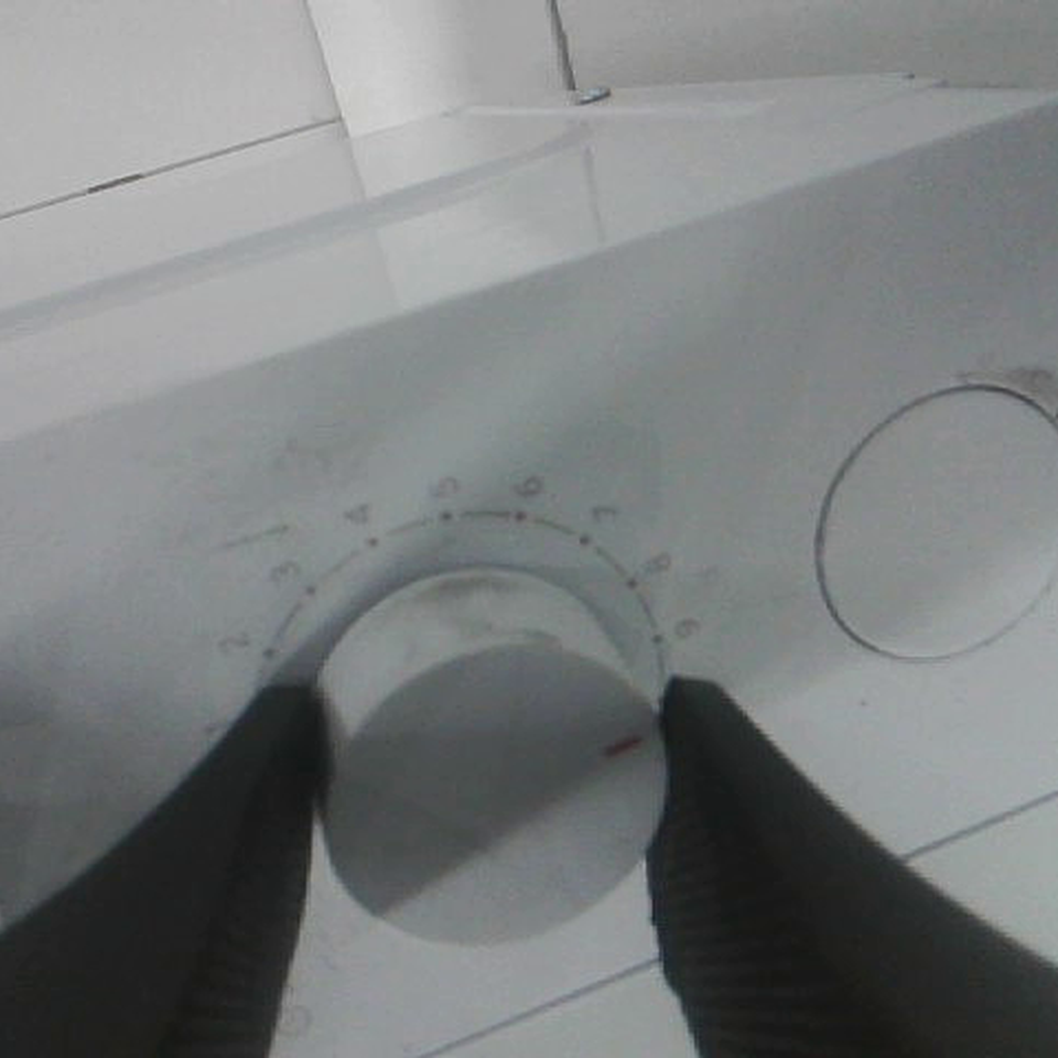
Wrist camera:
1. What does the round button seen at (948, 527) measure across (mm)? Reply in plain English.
In reality, the round button seen at (948, 527) is 35 mm wide.
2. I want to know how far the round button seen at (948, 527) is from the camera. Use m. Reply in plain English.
The round button seen at (948, 527) has a depth from the camera of 0.135 m.
